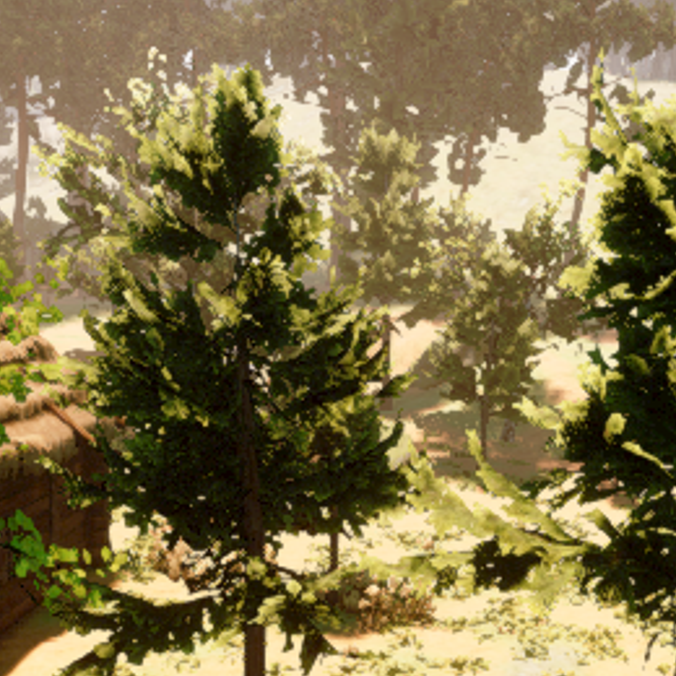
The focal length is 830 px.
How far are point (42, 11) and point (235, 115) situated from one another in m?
61.4

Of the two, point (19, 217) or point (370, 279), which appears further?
point (19, 217)

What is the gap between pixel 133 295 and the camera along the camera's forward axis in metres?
9.75

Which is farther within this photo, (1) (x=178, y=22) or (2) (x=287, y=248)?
(1) (x=178, y=22)

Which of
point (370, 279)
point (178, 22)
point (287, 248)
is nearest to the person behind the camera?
point (287, 248)

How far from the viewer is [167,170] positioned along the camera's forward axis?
10.9 m

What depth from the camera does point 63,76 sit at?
6817 cm

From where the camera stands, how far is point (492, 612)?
18251 mm

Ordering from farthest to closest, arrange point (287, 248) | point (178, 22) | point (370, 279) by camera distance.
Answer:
point (178, 22) → point (370, 279) → point (287, 248)

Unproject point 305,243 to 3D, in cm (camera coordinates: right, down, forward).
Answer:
(-30, -112, 1145)

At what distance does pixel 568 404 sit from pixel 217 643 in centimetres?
515

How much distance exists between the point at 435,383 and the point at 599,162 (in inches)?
1518

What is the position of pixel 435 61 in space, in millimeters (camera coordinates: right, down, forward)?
(7312, -18263, 61318)

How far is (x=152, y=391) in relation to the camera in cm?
1045

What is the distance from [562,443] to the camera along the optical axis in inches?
266

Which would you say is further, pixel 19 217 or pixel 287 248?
pixel 19 217

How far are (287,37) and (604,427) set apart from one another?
64.3 meters

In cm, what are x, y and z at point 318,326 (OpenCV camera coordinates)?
(-16, -8, 1123)

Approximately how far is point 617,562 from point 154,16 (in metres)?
66.9

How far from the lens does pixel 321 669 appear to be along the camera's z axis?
15.5m

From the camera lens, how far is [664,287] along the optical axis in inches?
259

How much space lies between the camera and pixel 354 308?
197 ft

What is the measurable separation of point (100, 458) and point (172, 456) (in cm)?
831
